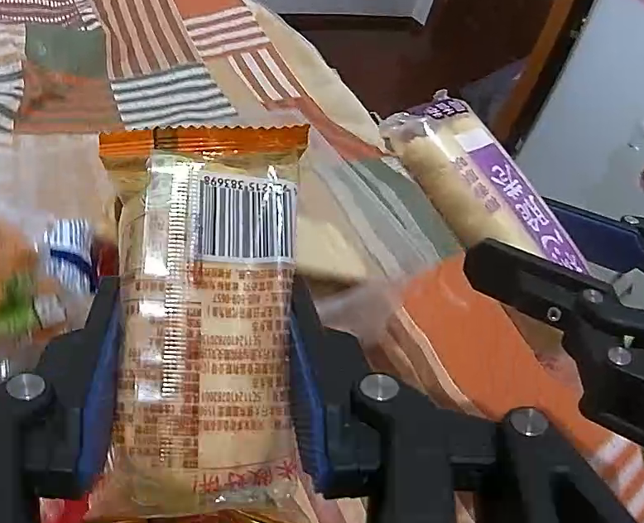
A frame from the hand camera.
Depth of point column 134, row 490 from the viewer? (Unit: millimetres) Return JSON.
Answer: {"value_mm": 101}
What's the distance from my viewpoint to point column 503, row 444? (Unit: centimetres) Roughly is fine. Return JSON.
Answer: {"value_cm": 8}
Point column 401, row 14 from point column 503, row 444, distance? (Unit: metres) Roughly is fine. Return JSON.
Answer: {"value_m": 2.58}
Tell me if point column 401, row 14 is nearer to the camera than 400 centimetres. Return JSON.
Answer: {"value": true}
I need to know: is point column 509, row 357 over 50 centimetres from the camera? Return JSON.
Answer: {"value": false}
